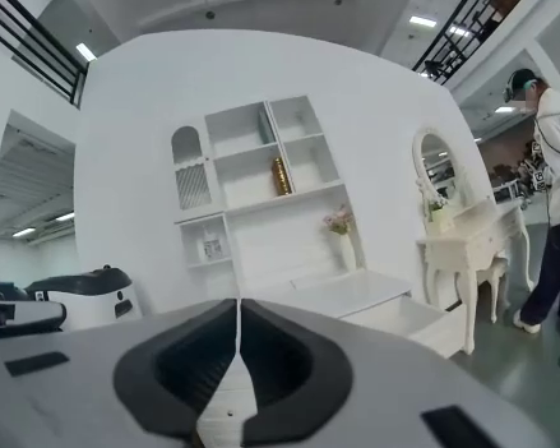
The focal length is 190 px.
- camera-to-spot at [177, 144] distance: 1.0 m
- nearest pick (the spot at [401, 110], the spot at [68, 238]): The spot at [401, 110]
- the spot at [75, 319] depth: 0.5 m
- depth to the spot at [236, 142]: 1.3 m
